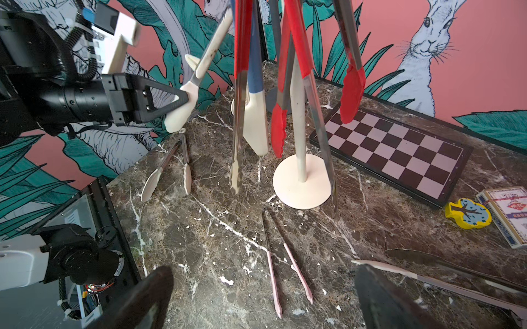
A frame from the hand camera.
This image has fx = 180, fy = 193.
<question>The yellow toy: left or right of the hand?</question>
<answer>Right.</answer>
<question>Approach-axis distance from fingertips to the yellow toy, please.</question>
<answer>19.3cm.</answer>
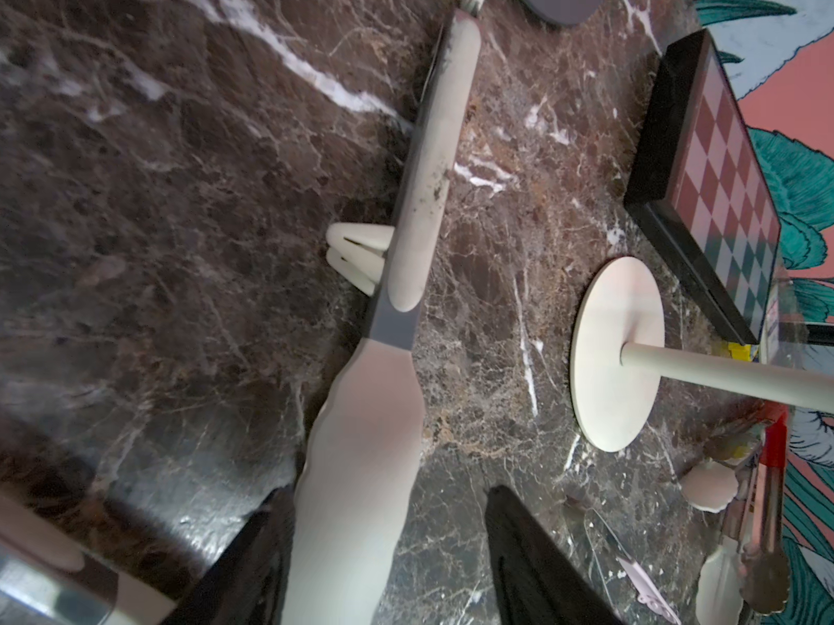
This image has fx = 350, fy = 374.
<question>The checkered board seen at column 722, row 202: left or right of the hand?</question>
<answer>Right.</answer>
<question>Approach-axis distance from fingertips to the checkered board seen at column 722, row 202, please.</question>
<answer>24.0cm.</answer>
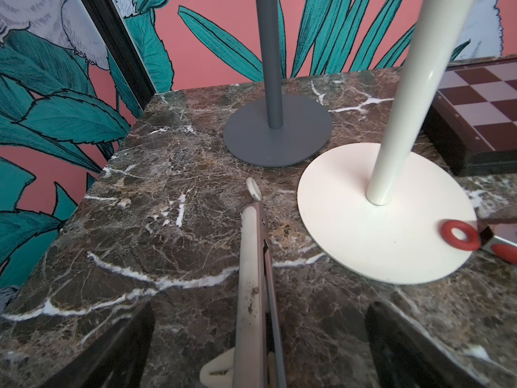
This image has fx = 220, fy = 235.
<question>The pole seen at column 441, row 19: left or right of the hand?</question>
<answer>Right.</answer>
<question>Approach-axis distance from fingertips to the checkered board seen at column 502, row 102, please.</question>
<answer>15.9cm.</answer>
